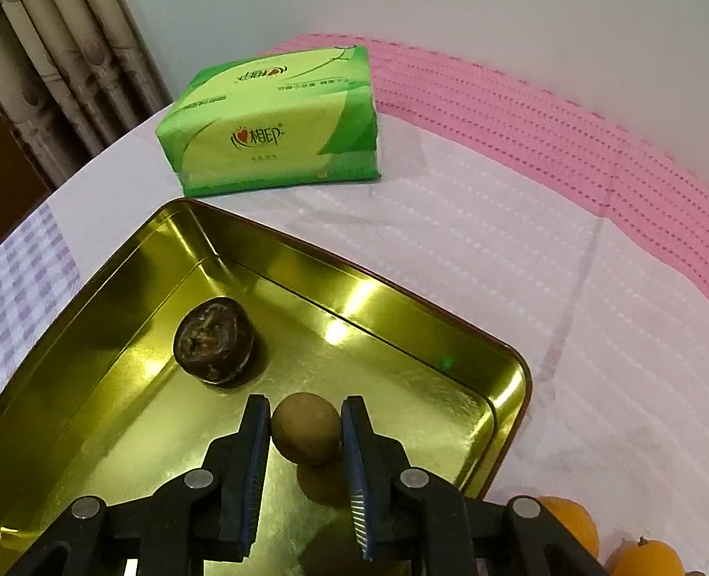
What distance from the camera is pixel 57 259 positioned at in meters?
0.228

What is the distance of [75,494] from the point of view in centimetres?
13.0

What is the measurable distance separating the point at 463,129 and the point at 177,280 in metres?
0.221

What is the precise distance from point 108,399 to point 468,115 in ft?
1.016

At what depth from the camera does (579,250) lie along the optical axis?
0.609 ft

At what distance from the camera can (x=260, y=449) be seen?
9.2 cm

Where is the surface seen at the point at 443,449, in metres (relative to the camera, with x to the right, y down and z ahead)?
(0.036, 0.062, 0.136)

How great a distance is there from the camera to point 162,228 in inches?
6.54

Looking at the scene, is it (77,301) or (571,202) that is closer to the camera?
(77,301)

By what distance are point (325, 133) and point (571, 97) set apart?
25.2 cm

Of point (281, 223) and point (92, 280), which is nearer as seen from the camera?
point (92, 280)

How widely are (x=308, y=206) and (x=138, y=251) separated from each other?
10.2cm

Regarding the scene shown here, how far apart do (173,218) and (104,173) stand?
20.3 cm

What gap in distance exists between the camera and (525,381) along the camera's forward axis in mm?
102

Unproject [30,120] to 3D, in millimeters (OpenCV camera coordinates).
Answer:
(-792, -451, 620)

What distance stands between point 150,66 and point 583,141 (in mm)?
1047

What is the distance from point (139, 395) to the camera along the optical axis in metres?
0.160

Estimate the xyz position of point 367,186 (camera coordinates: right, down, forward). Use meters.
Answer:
(0.009, -0.063, 0.228)

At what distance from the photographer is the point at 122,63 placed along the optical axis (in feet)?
2.431

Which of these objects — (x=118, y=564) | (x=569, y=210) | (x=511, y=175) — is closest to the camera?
(x=118, y=564)

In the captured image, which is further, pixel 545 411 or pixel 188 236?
pixel 188 236

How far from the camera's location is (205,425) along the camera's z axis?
150 mm

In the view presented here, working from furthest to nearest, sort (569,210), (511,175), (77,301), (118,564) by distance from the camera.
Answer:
1. (511,175)
2. (569,210)
3. (77,301)
4. (118,564)
